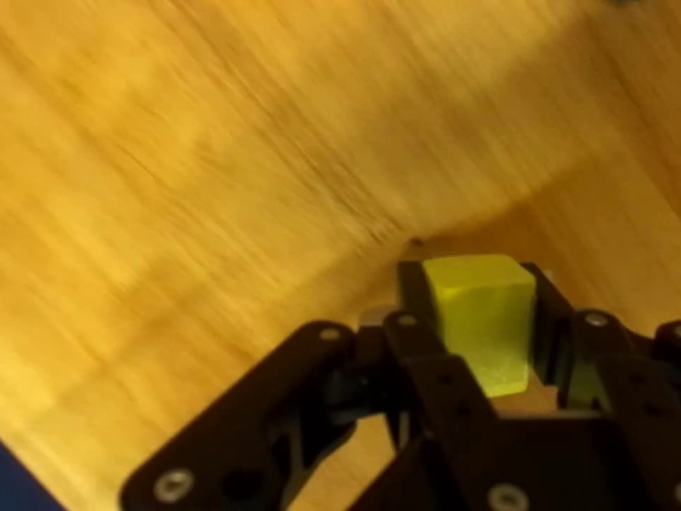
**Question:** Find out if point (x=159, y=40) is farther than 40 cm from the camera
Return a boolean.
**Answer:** False

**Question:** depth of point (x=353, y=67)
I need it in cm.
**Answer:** 18.9

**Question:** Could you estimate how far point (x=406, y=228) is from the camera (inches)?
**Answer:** 7.8

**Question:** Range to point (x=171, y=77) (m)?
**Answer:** 0.207

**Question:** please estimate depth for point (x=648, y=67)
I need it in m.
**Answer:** 0.165

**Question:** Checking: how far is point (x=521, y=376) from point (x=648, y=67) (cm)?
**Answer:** 11.1

